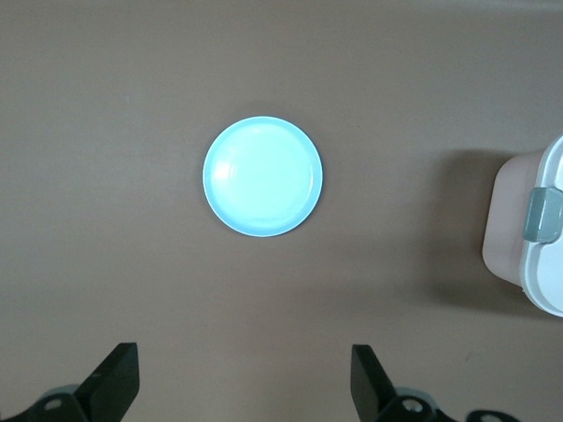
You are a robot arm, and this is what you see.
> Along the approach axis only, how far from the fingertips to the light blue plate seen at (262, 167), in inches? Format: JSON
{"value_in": 16.6}
